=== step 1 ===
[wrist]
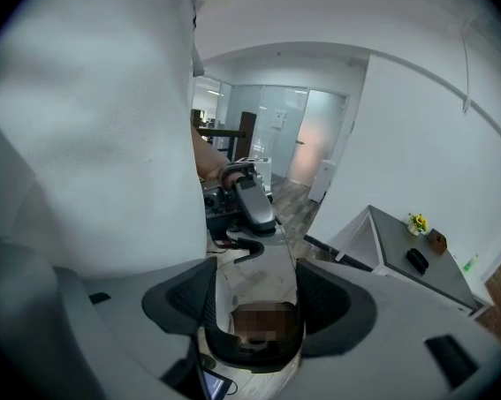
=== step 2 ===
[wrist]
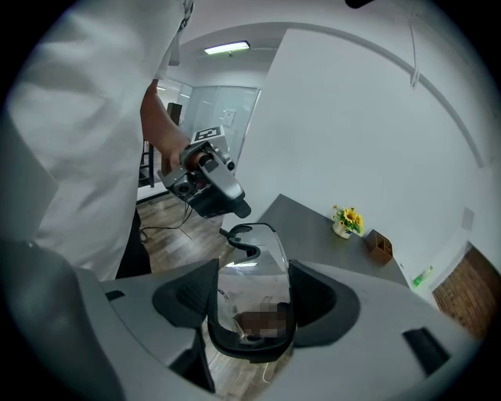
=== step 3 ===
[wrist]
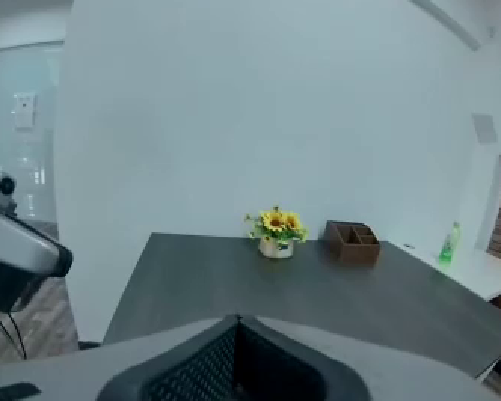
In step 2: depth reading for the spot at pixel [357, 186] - 0.63 m
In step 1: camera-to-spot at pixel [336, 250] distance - 1.40 m
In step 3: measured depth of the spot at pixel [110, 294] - 0.91 m
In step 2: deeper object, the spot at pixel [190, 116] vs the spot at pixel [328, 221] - the spot at pixel [190, 116]
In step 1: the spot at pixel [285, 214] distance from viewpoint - 2.05 m
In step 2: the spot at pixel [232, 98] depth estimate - 2.56 m
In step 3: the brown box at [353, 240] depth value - 0.92 m
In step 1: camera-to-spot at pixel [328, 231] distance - 1.40 m
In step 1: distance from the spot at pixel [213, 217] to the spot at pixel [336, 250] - 1.71 m
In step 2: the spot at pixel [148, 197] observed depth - 1.35 m
